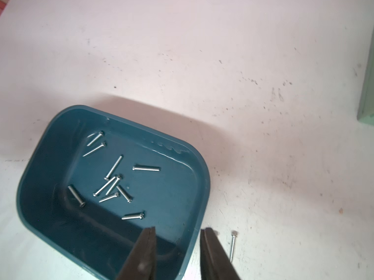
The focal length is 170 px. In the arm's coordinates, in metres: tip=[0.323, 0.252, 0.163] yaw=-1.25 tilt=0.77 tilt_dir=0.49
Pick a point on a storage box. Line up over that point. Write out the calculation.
Storage box: at (37, 201)
Spot straight below the gripper: (196, 217)
Offset right in the image ~ -0.234 m
Offset up in the image ~ 0.012 m
Image right, in the arm's axes = (cos(yaw), sin(yaw)) = (cos(-1.25), sin(-1.25)) = (0.315, -0.949)
Image up, in the arm's axes = (-sin(yaw), cos(yaw)) = (0.949, 0.315)
Move = offset right * image right + offset up * image up = -0.234 * (0.315, -0.949) + 0.012 * (0.949, 0.315) = (-0.062, 0.226) m
Goal = tip + move = (0.323, 0.252) + (-0.062, 0.226) = (0.261, 0.478) m
Distance to move = sqrt((-0.062)**2 + 0.226**2) = 0.234 m
Lined up to begin with (within 0.02 m)? 0.234 >= 0.02, so no
